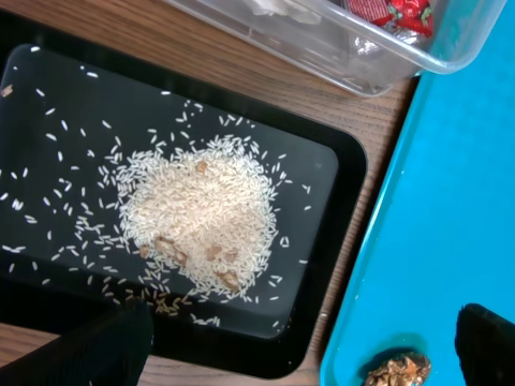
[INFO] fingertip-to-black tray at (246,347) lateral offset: left: 4.6 cm
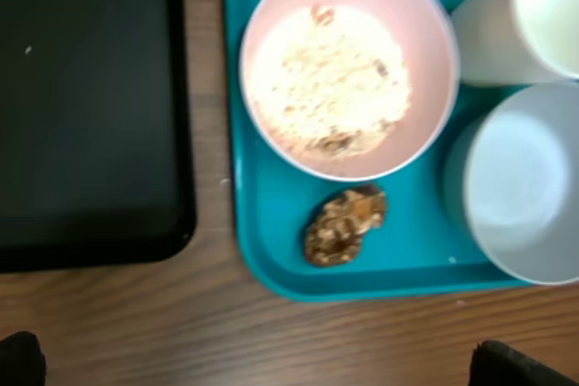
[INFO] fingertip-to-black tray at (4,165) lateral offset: left: 14.8 cm
